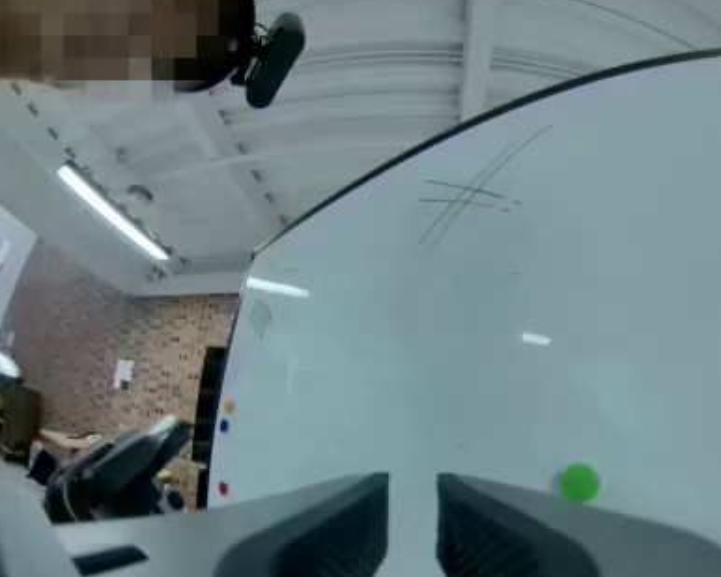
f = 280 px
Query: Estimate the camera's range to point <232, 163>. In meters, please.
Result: That's 1.983 meters.
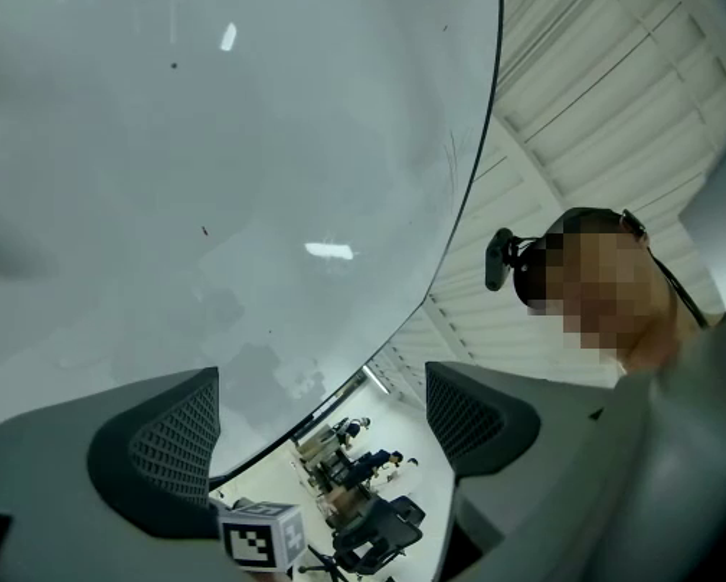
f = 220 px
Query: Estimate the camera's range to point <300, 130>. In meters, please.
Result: That's 0.097 meters.
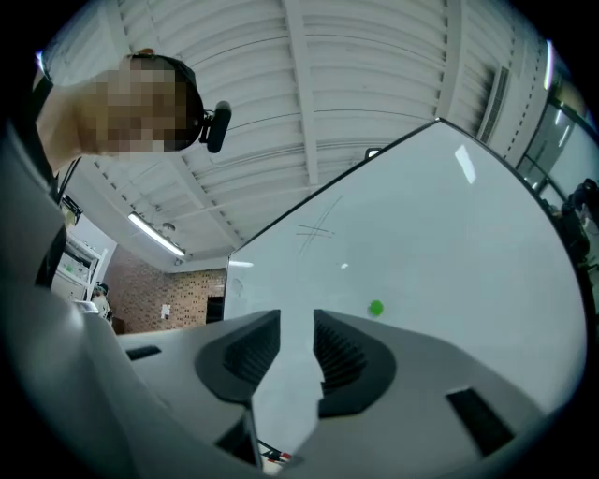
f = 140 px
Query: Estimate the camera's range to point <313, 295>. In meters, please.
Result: That's 0.378 meters.
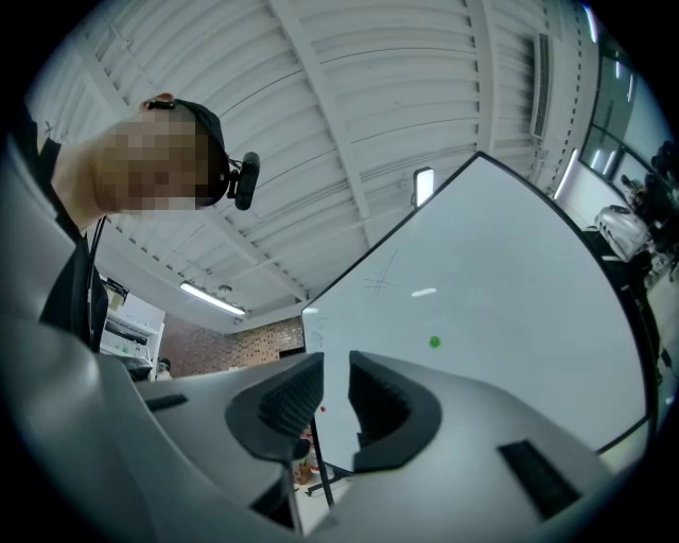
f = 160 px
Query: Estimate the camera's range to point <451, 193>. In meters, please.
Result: That's 0.452 meters.
